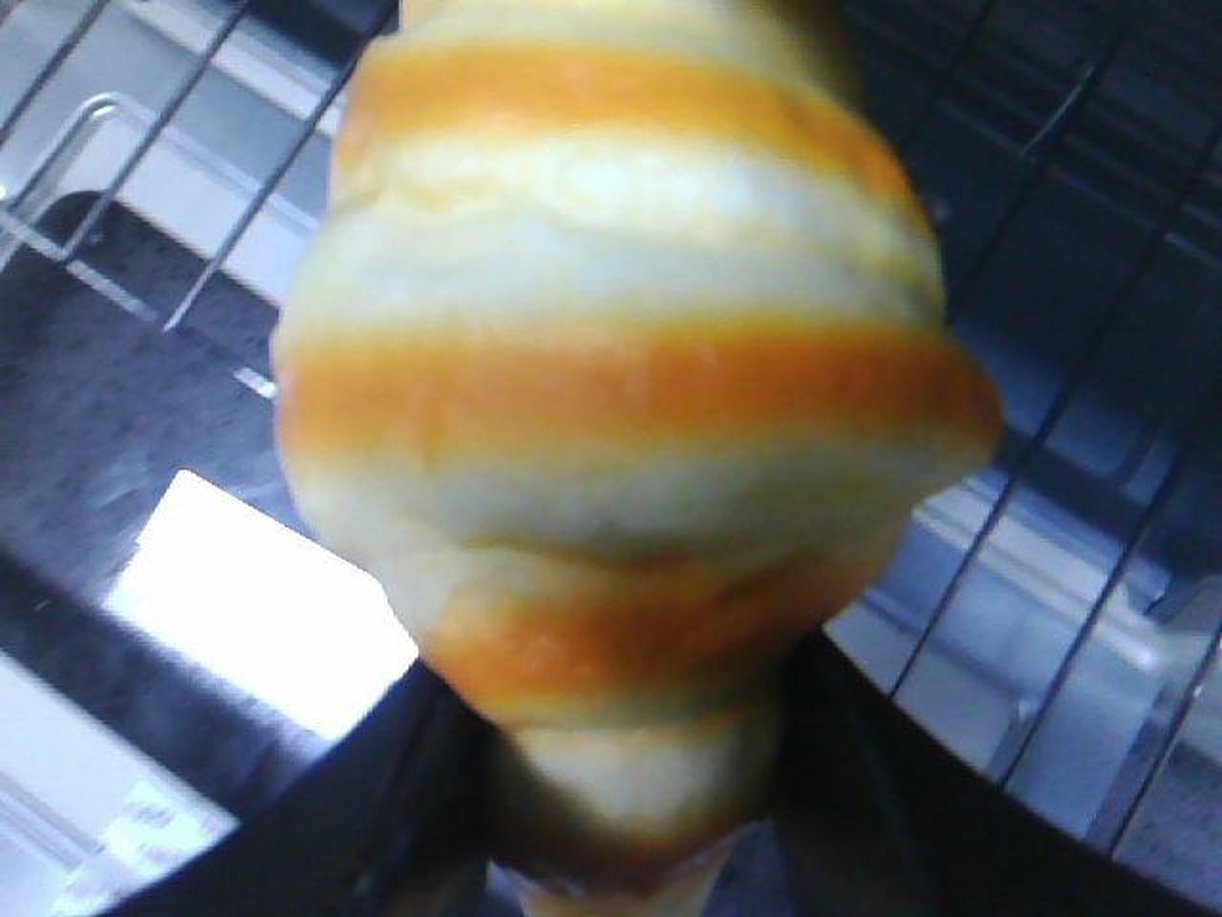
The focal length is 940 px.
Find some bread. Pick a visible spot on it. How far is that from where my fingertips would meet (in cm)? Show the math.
Where the fingertips would meet: pixel (629, 694), depth ~ 11.7 cm
Bread: pixel (631, 392), depth ~ 7.0 cm
Forward = object depth - fingertip depth = 7.0 - 11.7 = -4.7 cm
Right of the fingertips ~ -0.1 cm
Down from the fingertips ~ -3.5 cm
Total distance = sqrt(forward**2 + right**2 + down**2) = sqrt((-4.7)**2 + (-0.1)**2 + (-3.5)**2) = 5.9 cm
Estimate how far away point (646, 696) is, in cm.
8.1
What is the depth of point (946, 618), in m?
0.195
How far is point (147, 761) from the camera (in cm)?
19.1
